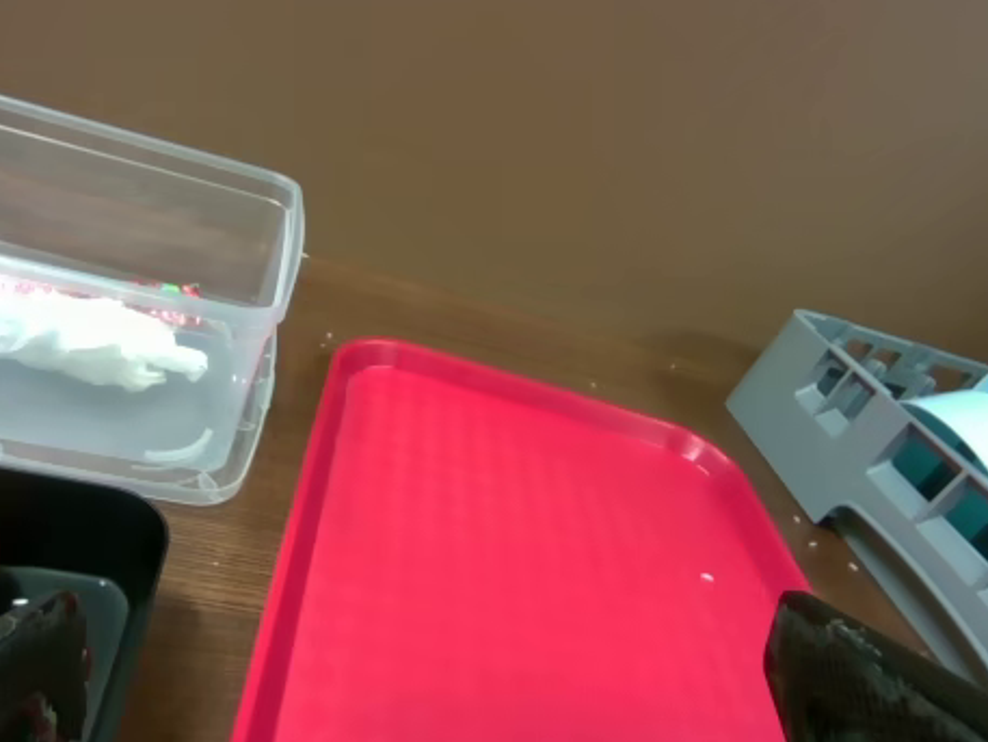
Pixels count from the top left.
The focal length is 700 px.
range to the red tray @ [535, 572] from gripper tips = 11.0 inches
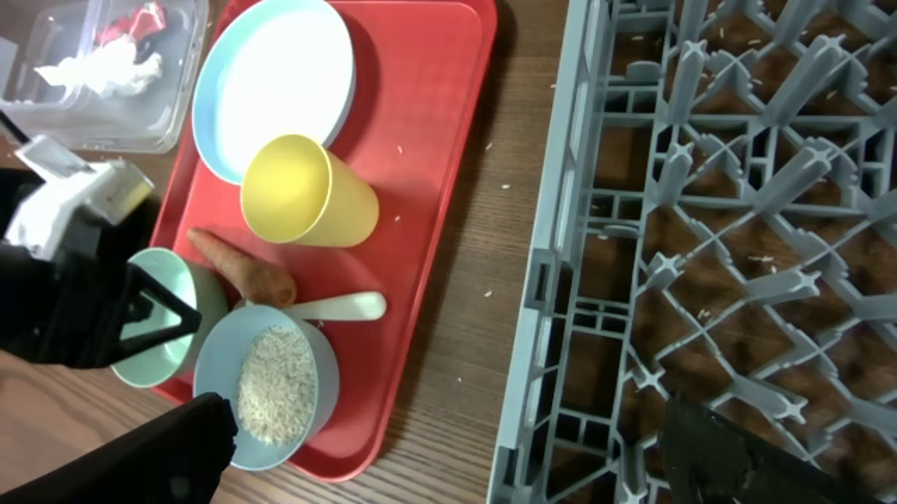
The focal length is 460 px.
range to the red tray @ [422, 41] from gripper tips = 13.9 inches
